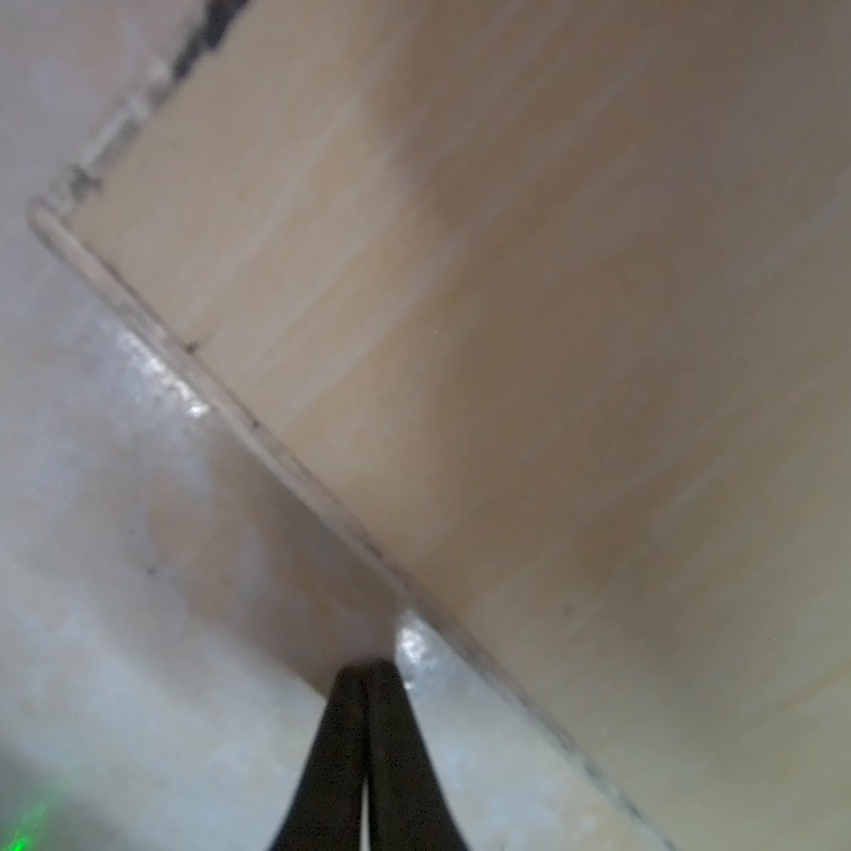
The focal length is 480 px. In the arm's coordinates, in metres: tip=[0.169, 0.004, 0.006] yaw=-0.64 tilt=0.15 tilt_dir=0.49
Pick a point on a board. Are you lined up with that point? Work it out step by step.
Board: pixel (588, 281)
Going straight down, the gripper lands at: (362, 691)
Error right in the picture ~ 0.034 m
Error up in the picture ~ 0.074 m
Picture right, in the arm's axes = (cos(yaw), sin(yaw)) = (cos(-0.64), sin(-0.64)) = (0.802, -0.597)
Picture up, in the arm's axes = (-sin(yaw), cos(yaw)) = (0.597, 0.802)
Move = error right * picture right + error up * picture up = 0.034 * (0.802, -0.597) + 0.074 * (0.597, 0.802) = (0.071, 0.039) m
Goal = tip + move = (0.169, 0.004) + (0.071, 0.039) = (0.240, 0.043) m
Length of the move = sqrt(0.071**2 + 0.039**2) = 0.081 m
Lined up (within 0.02 m)? 0.081 >= 0.02, so no
